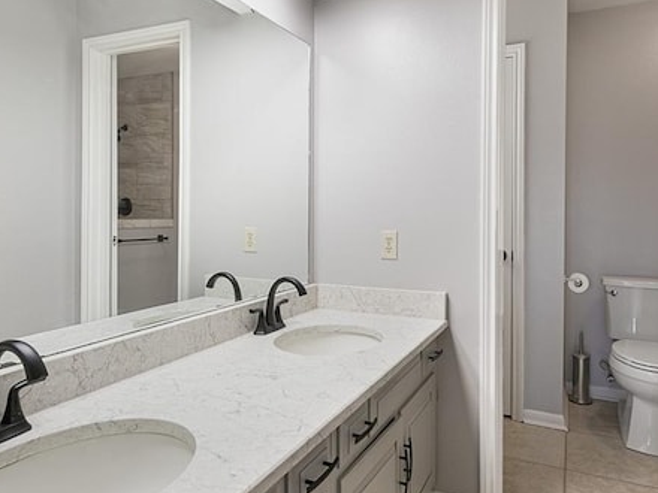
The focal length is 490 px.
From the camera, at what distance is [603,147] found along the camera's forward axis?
312 cm

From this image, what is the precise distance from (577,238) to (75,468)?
3152mm

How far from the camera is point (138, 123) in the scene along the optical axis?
1.36 metres

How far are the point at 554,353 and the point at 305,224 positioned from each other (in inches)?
65.8

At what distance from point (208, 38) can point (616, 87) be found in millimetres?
2725

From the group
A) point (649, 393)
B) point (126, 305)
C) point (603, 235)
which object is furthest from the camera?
point (603, 235)

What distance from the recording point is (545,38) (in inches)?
104

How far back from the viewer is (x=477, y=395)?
1896mm

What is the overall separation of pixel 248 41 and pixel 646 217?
2.70 m

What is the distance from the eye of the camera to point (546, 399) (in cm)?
280

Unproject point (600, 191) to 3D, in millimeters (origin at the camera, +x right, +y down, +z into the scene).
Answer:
(1787, -362, 3147)

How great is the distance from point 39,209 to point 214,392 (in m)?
0.58

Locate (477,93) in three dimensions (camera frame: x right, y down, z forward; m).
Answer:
(0.56, -0.58, 1.80)

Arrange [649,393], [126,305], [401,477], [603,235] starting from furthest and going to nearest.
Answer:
[603,235]
[649,393]
[401,477]
[126,305]

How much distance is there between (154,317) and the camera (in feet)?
4.67

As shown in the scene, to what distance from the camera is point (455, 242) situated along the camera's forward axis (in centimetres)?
189

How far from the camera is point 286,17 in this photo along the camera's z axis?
192 centimetres

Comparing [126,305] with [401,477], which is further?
[401,477]

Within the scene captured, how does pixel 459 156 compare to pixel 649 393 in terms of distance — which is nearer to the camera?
pixel 459 156

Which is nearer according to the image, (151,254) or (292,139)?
(151,254)

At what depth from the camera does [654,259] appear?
9.97 feet

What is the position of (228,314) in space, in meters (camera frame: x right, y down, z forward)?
(-0.34, 0.23, 1.66)

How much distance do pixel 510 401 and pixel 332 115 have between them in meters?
1.95
